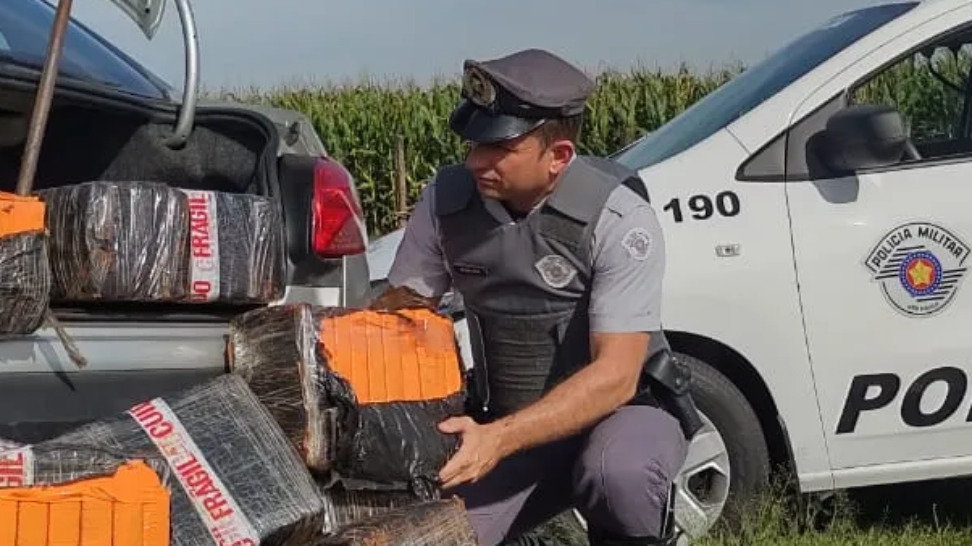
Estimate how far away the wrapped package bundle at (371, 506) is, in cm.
339.3
